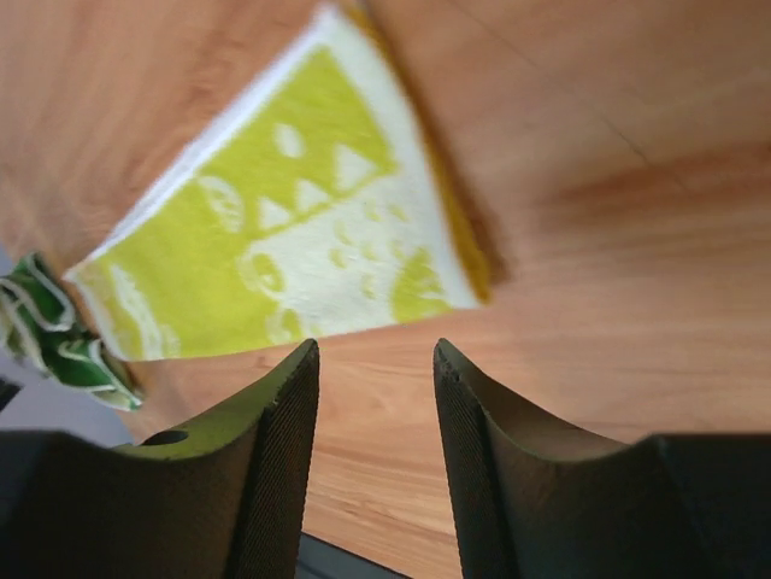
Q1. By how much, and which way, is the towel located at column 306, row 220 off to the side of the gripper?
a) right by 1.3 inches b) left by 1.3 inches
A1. b

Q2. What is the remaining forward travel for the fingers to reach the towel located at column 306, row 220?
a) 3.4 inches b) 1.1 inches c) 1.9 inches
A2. a

